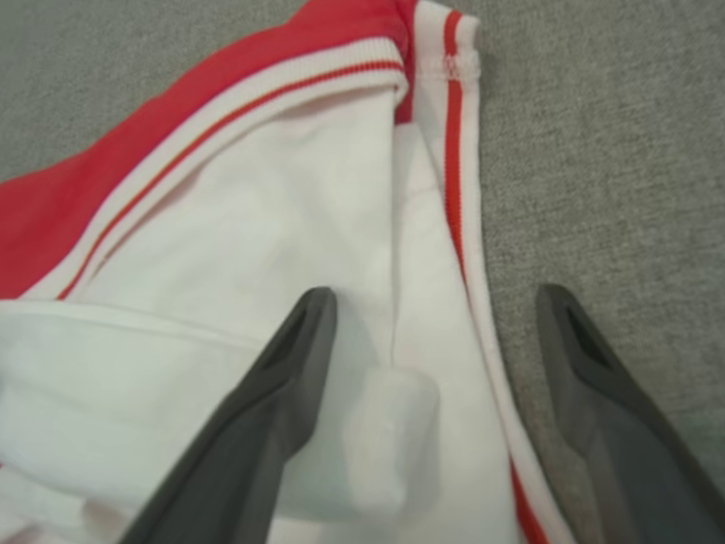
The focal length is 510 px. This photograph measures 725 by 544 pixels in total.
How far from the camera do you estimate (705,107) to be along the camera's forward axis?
0.093 m

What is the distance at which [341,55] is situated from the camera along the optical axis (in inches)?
4.45

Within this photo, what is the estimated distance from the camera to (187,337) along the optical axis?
0.351 feet

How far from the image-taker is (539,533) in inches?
3.36

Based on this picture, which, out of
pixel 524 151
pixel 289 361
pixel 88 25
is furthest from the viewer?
pixel 88 25

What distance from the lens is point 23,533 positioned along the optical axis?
0.122 meters

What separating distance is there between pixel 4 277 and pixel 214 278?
0.085 m

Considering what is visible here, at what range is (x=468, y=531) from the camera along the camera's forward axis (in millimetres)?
88

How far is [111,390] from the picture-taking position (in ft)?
0.359

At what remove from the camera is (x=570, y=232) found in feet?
0.322

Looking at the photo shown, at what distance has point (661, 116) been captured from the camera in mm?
97

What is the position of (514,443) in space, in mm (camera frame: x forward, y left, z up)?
(90, -27, -31)

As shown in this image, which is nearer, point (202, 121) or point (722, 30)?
point (722, 30)

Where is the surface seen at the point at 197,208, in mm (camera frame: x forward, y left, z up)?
(118, 37, 14)

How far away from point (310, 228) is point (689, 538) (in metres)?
0.082

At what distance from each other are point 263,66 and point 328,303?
0.060 m

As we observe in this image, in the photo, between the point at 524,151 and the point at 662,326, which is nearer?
the point at 662,326

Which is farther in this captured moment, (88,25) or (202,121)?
(88,25)

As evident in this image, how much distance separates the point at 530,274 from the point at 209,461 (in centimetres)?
6.6

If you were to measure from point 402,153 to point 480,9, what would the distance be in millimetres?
48

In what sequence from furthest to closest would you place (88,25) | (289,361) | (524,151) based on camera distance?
(88,25), (524,151), (289,361)

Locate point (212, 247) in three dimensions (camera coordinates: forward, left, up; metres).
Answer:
(0.113, 0.032, 0.005)

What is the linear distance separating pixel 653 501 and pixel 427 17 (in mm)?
104
